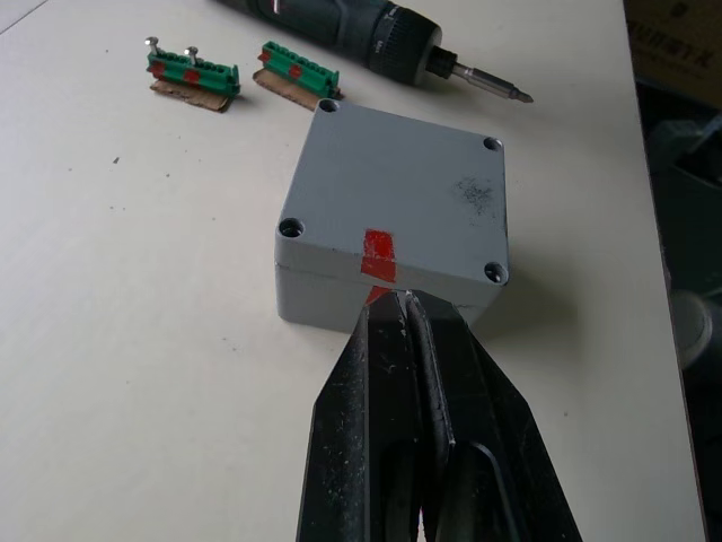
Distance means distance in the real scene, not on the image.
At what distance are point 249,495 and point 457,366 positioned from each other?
0.382 feet

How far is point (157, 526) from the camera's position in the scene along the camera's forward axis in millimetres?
142

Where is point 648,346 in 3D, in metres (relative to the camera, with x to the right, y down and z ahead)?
(0.134, 0.036, 0.208)

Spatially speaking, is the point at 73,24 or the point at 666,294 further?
the point at 73,24

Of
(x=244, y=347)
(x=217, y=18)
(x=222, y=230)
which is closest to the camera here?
(x=244, y=347)

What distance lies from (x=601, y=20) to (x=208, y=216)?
367mm

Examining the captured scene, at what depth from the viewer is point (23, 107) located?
0.22m

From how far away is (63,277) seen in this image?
0.588 feet

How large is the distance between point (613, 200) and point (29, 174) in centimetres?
30.2

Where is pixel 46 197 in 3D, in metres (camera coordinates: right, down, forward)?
(-0.140, -0.032, 0.197)

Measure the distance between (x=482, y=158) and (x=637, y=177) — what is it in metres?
0.16

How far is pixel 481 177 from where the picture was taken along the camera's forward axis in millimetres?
166

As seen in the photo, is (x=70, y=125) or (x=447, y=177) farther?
(x=70, y=125)

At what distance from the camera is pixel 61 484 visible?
0.469ft

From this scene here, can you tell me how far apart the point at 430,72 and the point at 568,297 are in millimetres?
155

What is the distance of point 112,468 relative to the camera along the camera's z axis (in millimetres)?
148

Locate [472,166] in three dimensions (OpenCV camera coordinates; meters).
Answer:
(0.042, -0.038, 0.168)

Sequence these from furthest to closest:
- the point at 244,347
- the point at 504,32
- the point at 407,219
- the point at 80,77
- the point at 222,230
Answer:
the point at 504,32 → the point at 80,77 → the point at 222,230 → the point at 244,347 → the point at 407,219

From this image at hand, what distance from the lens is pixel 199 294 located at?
18.5 centimetres

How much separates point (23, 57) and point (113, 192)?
0.11m

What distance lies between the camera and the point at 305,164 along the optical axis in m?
0.16

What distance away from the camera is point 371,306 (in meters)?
0.09

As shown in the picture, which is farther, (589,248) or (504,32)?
(504,32)
